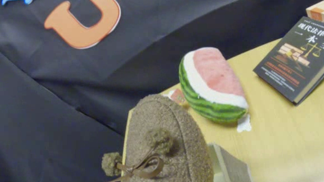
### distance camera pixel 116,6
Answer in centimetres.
60.6 centimetres

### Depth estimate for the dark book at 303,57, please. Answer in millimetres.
354 millimetres

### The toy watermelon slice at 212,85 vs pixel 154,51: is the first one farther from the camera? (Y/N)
N

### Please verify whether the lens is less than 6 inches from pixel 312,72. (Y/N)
N

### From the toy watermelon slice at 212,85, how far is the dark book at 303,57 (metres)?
0.259 metres

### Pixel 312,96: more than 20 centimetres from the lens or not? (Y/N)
Y

